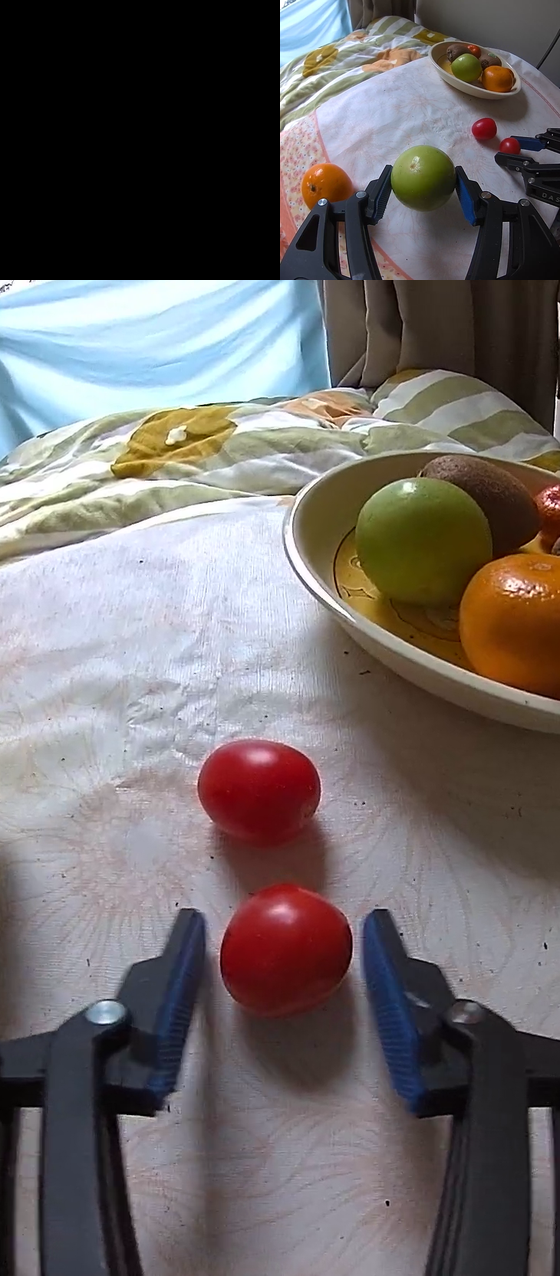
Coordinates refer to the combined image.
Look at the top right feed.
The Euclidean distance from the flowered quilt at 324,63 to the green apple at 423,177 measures 792 mm.
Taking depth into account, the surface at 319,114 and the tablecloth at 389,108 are 127 mm apart.
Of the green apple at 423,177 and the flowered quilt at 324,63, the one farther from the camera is the flowered quilt.
